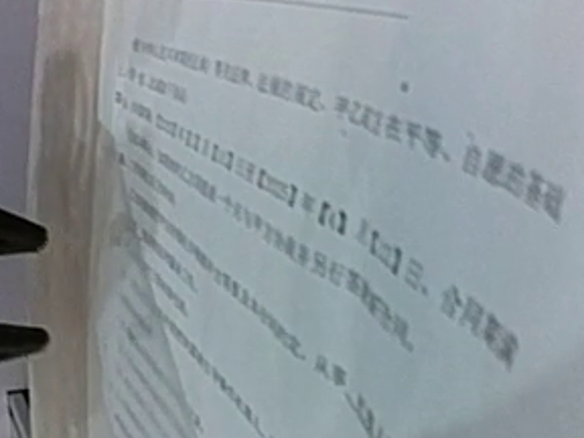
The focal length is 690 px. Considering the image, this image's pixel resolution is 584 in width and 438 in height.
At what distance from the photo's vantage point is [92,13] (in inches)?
9.62

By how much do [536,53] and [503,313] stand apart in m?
0.03

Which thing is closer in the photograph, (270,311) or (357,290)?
(357,290)

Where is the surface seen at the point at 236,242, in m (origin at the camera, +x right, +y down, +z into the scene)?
(-0.012, 0.005, 0.148)

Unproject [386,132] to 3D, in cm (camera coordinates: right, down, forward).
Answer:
(1.4, -1.3, 10.5)

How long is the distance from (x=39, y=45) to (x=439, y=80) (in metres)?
0.28

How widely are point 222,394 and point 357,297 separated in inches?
2.36

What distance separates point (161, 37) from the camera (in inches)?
7.24

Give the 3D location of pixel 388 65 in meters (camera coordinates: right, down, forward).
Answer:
(0.015, -0.024, 0.104)

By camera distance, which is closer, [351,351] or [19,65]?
[351,351]

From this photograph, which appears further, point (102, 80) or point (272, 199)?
point (102, 80)

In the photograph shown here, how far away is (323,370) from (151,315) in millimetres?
87

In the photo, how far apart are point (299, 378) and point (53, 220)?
0.21 meters

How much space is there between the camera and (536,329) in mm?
81

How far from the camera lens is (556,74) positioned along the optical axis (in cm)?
7.9

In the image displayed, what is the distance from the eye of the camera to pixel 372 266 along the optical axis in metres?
0.11

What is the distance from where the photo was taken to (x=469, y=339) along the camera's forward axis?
9.1 centimetres

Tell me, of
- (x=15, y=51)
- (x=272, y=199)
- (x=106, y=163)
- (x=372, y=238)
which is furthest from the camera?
(x=15, y=51)

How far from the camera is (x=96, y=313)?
247mm

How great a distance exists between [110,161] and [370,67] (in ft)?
0.45

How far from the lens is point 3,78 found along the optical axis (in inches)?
14.86

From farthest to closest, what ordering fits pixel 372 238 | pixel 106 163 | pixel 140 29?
pixel 106 163
pixel 140 29
pixel 372 238

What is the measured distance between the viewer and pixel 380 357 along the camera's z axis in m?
0.11
